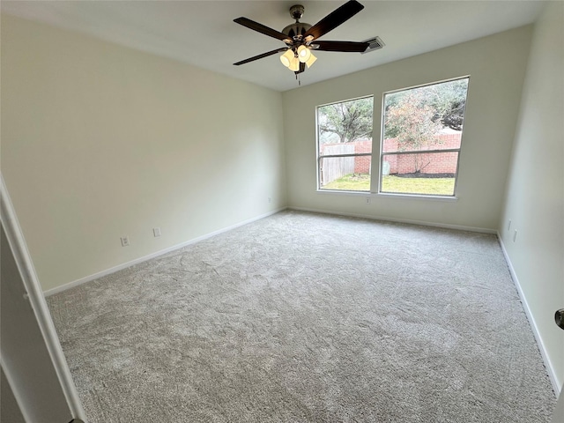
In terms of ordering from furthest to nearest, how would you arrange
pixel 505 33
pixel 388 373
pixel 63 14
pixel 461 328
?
pixel 505 33 → pixel 63 14 → pixel 461 328 → pixel 388 373

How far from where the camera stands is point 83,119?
2.49 meters

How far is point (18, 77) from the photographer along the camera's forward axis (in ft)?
6.88

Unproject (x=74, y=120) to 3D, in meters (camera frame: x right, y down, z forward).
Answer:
(-2.10, -0.92, 2.44)

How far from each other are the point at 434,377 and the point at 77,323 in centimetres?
262

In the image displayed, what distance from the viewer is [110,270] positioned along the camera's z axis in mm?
2820

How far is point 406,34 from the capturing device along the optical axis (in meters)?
2.78

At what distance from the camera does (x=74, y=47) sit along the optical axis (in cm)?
238

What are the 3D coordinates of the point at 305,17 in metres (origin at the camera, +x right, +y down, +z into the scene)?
(0.23, -1.90, 2.36)

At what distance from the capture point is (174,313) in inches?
80.7

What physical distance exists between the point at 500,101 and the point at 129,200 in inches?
187

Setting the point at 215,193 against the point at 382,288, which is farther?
the point at 215,193

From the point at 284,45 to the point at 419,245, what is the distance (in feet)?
9.87

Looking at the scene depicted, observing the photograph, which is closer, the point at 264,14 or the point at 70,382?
the point at 70,382

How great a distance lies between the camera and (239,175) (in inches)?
168

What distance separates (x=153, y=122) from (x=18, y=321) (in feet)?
10.8

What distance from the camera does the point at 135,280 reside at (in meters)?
2.62

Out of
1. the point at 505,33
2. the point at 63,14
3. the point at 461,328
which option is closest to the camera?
the point at 461,328

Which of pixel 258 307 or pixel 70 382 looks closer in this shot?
pixel 70 382

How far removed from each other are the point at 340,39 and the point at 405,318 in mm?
2996

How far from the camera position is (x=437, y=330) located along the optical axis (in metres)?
1.71

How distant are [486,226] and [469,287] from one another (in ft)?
5.79

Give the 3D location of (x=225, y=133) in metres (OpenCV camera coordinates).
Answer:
(-0.93, -1.27, 3.93)
